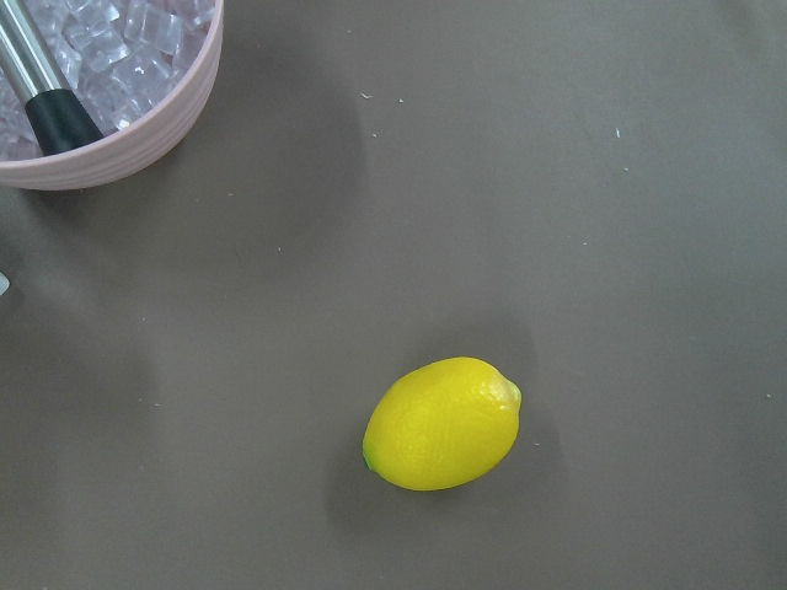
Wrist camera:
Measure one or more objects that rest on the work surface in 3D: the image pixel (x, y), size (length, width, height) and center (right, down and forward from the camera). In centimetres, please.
- yellow lemon: [446, 423]; [7.9, 6.6, 6.0]; [2.5, 7.3, 31.9] cm

